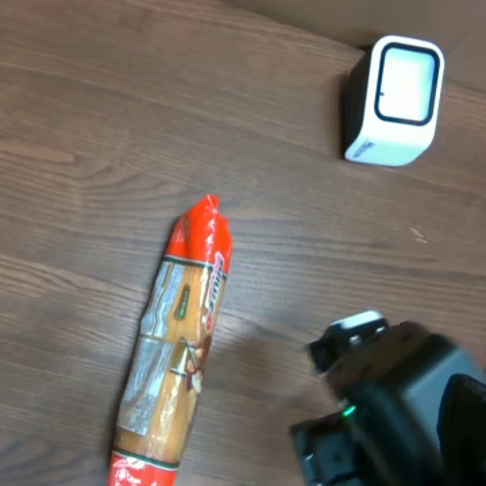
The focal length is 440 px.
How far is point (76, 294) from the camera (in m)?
0.435
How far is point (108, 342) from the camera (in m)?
0.431
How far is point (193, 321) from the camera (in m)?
0.401
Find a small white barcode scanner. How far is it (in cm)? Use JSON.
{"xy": [396, 76], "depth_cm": 47.4}
